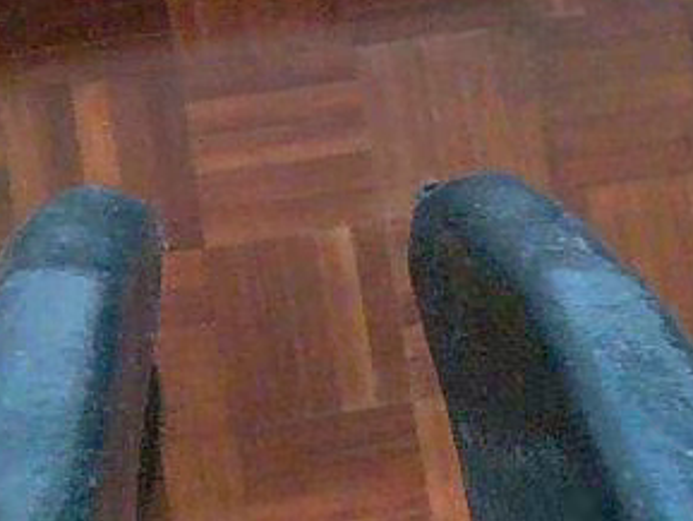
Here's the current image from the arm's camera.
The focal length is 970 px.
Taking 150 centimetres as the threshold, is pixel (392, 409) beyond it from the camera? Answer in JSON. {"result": false}
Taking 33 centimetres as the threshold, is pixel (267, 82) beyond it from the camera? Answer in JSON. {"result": true}
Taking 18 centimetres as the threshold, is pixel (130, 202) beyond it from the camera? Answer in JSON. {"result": false}
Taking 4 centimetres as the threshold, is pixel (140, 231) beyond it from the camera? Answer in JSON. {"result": true}
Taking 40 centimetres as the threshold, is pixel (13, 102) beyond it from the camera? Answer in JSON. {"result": true}
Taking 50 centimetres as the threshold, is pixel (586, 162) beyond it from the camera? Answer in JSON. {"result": true}
